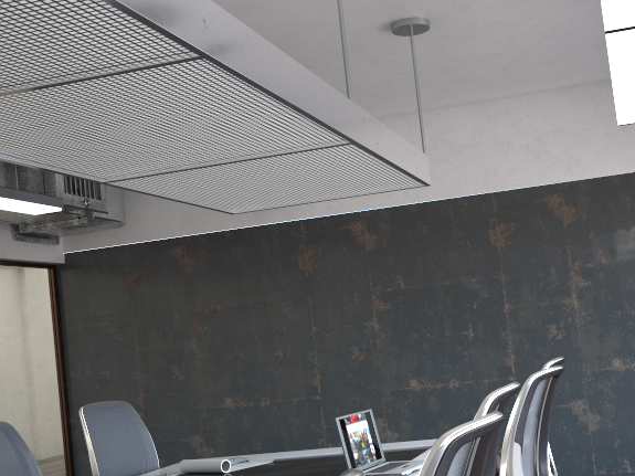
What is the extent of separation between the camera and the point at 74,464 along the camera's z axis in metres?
9.73

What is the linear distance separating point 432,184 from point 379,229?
2.06 feet

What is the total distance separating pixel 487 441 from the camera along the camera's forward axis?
90.1 inches

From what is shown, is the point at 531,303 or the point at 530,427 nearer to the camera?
the point at 530,427

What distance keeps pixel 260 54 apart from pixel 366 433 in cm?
190

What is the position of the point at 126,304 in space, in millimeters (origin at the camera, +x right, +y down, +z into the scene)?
(-1840, 647, 9672)

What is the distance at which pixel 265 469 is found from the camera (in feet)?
16.7

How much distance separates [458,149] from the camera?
872 centimetres

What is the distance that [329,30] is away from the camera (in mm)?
6343

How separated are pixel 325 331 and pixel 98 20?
6.40 m

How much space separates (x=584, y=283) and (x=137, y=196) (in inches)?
171

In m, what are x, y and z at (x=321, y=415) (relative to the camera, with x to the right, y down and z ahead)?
(0.04, 1.63, 8.95)

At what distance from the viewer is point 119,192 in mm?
9215

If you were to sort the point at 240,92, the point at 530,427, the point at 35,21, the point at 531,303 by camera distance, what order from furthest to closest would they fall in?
the point at 531,303, the point at 530,427, the point at 240,92, the point at 35,21

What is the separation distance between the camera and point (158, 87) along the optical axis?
3.52 metres

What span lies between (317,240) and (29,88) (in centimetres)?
586

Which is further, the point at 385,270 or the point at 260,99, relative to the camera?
the point at 385,270

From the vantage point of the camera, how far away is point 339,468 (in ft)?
15.6

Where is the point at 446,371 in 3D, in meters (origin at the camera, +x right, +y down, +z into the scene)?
(1.15, 1.19, 8.61)

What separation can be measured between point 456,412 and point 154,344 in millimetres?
3009

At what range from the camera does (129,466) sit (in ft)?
19.1

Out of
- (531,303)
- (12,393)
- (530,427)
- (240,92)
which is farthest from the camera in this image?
(12,393)

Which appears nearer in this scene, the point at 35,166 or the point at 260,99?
the point at 260,99
